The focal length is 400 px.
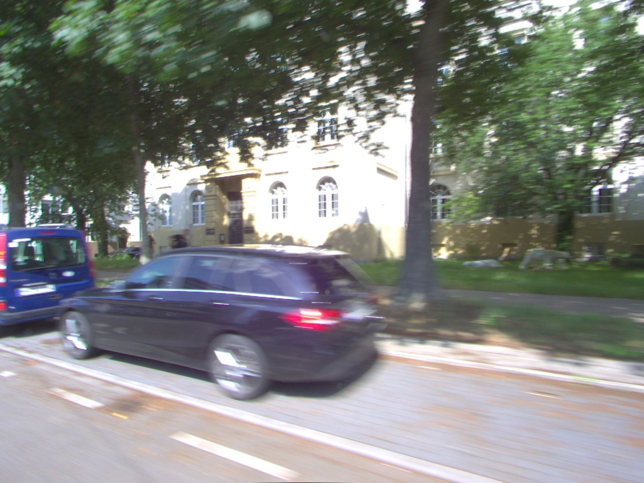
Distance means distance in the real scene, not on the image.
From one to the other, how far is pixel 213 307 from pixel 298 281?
929mm

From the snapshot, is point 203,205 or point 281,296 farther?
point 203,205

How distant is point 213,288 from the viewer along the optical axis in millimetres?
4060

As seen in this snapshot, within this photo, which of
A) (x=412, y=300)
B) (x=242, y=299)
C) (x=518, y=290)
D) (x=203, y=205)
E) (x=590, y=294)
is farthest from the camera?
(x=203, y=205)

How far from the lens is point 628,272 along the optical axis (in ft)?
48.0

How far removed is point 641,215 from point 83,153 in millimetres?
25820

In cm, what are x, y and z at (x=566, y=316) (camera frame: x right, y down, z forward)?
(381, 114, 640)

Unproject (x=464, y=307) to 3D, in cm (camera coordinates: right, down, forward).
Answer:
(233, 105, 664)

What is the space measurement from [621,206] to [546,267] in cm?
805

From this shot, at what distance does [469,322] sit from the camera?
6256 mm

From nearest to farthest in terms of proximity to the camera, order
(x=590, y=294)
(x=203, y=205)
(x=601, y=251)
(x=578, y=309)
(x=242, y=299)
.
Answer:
1. (x=242, y=299)
2. (x=578, y=309)
3. (x=590, y=294)
4. (x=601, y=251)
5. (x=203, y=205)

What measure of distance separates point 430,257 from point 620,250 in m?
19.2

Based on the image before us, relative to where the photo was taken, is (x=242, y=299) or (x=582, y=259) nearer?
(x=242, y=299)

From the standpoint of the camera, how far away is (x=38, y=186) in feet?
70.4

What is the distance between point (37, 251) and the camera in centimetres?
780

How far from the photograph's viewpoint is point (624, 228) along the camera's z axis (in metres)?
20.9

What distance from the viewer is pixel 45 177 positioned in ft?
68.7

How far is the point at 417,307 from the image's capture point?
6.75 meters

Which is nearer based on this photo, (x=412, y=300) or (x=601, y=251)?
(x=412, y=300)

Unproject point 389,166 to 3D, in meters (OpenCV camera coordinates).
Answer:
(3.99, -4.33, 24.12)

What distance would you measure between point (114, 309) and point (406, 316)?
4406mm

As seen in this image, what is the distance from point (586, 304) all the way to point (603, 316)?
1865 millimetres

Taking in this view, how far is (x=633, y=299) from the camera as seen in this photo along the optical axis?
28.4 ft
